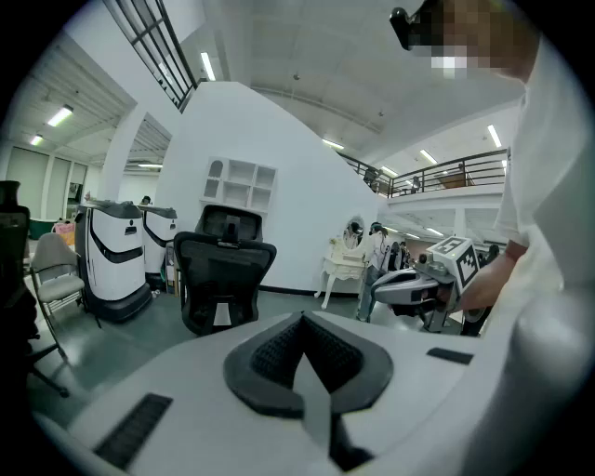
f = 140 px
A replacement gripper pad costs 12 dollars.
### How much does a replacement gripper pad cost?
12 dollars

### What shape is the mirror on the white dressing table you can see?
The mirror is roughly oval.

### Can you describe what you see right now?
A black gripper is over a pale surface in a bright, high-ceilinged room with office chairs, white-and-black machines, a white dressing table and several people, one of them close by on the right.

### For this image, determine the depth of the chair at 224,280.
0.70 metres.

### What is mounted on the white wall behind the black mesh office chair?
A white shelf with compartments

